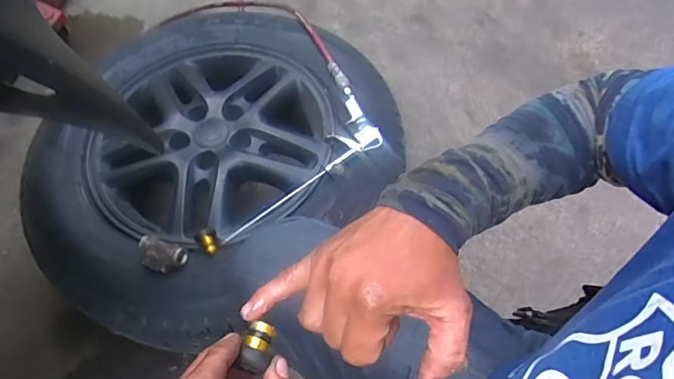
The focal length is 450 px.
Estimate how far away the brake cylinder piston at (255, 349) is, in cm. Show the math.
Opposite edges: (266, 322), (248, 374)
Real size: about 3.7 cm
Apparent size = sqrt((266 - 248)^2 + (374 - 322)^2) = 55 px
Depth = focal length * real size / apparent size = 450 * 3.7 / 55 = 30.3 cm
